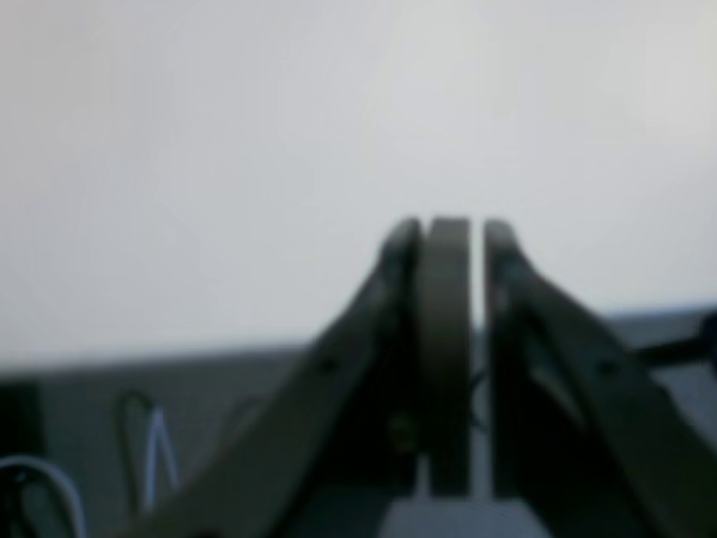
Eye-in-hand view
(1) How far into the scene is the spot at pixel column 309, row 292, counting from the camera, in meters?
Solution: 0.154 m
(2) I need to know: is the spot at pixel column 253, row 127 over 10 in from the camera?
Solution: nope
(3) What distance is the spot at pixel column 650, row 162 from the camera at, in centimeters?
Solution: 17.5 cm
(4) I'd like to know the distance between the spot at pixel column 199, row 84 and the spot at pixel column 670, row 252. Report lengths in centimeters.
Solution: 12.6 cm
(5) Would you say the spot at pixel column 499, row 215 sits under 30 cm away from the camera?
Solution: yep
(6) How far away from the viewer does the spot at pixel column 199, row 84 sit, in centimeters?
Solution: 16.4 cm
